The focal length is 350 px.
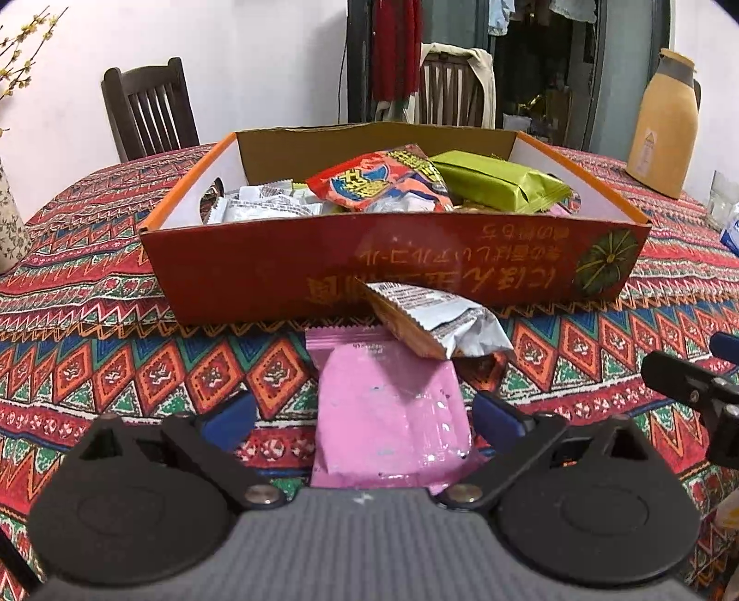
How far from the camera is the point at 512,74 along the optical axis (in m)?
2.77

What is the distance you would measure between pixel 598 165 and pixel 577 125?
3292mm

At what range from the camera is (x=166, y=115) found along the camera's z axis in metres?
0.80

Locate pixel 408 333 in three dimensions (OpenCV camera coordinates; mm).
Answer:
(19, 11, 153)

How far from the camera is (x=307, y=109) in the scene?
1.64 m

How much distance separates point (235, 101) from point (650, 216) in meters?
1.82

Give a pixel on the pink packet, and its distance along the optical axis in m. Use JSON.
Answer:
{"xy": [393, 416], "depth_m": 0.136}

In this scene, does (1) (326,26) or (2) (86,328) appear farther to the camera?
(1) (326,26)

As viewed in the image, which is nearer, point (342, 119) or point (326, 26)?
point (326, 26)

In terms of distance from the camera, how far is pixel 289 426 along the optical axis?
0.504 ft

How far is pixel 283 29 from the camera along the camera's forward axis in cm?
131.2

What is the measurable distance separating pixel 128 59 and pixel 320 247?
3.160 ft

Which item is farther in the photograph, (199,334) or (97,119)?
(97,119)

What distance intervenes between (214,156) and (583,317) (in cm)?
32.1

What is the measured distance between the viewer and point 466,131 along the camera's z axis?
0.34 metres

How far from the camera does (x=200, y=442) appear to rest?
76 mm

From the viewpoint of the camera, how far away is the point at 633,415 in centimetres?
14.7

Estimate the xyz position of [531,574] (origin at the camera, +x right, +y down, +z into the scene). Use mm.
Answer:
(25, 40, 36)
